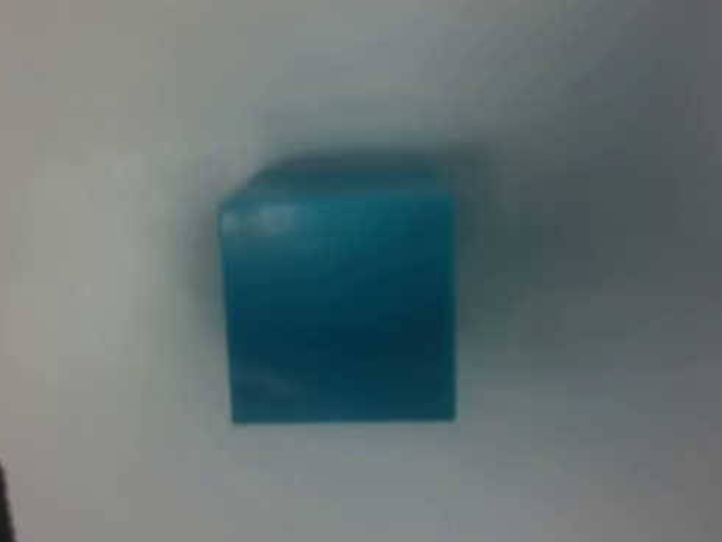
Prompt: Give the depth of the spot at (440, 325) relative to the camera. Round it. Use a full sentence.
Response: From where the picture was taken, the spot at (440, 325) is about 16 centimeters away.

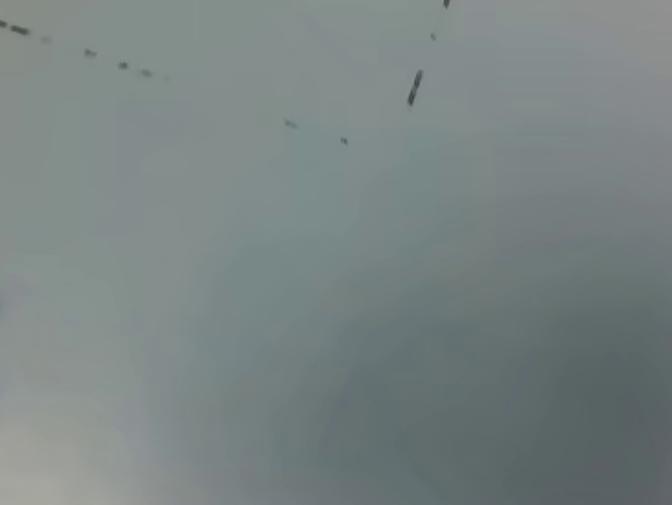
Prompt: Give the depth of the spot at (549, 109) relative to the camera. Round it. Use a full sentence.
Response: From where the picture was taken, the spot at (549, 109) is about 41 centimeters away.

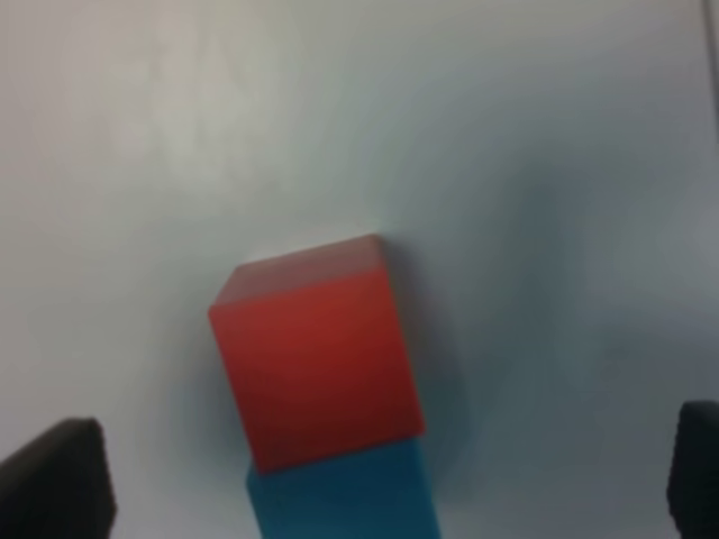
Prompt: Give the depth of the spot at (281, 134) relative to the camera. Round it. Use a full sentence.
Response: From where the picture was taken, the spot at (281, 134) is about 20 centimeters away.

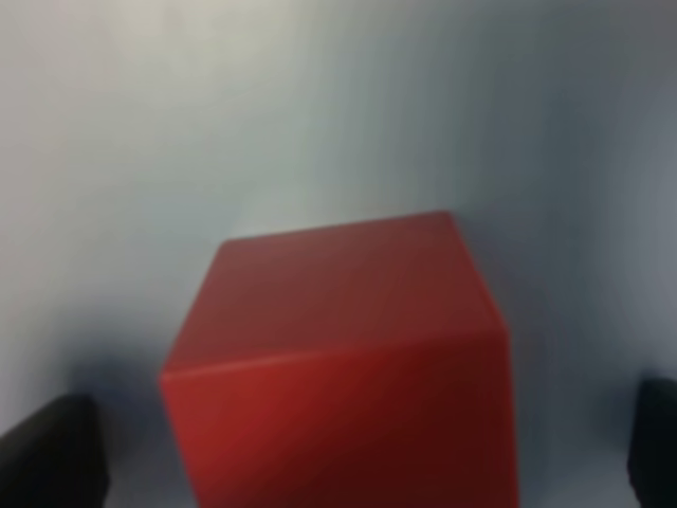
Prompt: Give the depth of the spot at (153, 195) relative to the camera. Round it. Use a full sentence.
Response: From where the picture was taken, the spot at (153, 195) is about 12 centimeters away.

